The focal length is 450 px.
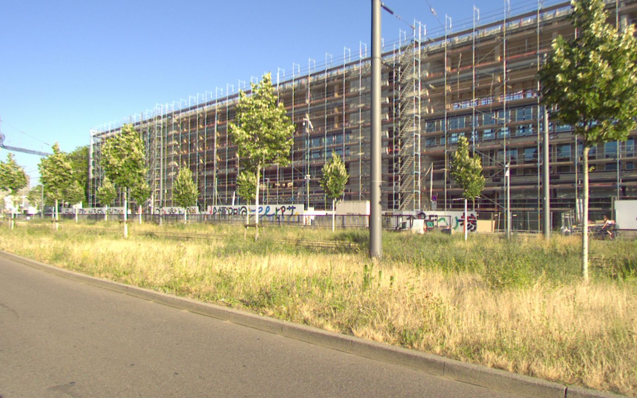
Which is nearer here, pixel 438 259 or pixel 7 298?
pixel 7 298

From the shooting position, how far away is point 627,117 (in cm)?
855

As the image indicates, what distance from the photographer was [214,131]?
7910 cm

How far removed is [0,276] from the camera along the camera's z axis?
10547mm

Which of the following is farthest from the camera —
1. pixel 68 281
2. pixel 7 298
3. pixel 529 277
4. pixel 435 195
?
pixel 435 195

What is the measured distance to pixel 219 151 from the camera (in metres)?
76.3

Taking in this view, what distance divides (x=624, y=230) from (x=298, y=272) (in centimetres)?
3134

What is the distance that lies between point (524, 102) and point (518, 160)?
5.30 m

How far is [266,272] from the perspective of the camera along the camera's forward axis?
33.9ft

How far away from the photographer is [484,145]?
46.4 metres

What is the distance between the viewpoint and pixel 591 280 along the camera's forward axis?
7533 mm

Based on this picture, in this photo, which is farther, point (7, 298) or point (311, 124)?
point (311, 124)

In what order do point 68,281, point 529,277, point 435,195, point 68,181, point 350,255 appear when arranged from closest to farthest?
1. point 529,277
2. point 68,281
3. point 350,255
4. point 68,181
5. point 435,195

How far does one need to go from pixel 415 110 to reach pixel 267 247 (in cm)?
4159

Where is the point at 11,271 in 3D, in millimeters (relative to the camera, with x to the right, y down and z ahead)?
(-7526, 1746, 11227)

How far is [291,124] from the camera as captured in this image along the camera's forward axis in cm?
1587

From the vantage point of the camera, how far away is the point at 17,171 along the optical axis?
35.8m

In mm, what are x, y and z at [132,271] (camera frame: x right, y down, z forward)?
(-3884, 1472, 9523)

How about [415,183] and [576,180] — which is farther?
[415,183]

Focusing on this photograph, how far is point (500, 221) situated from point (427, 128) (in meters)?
13.6

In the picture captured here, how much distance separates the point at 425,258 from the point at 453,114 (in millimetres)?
40796

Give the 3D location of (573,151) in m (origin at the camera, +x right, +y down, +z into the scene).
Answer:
(23.04, -4.17, 40.60)

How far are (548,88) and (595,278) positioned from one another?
386 cm
